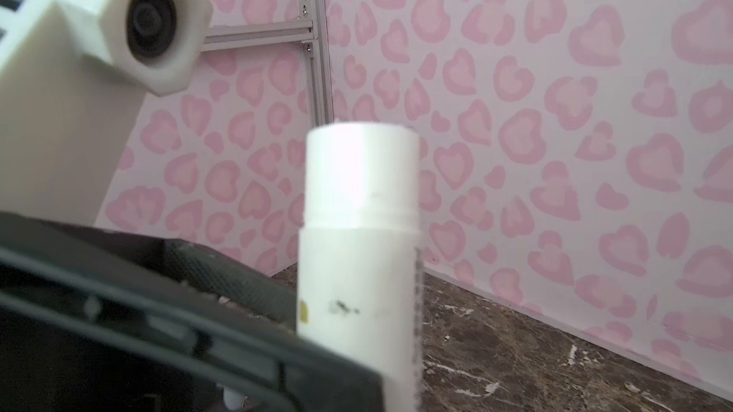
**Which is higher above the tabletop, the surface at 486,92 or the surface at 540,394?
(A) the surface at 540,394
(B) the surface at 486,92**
B

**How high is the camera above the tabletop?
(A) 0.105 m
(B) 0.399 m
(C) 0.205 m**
B

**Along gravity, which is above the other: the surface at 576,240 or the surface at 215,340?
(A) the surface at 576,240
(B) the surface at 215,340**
B

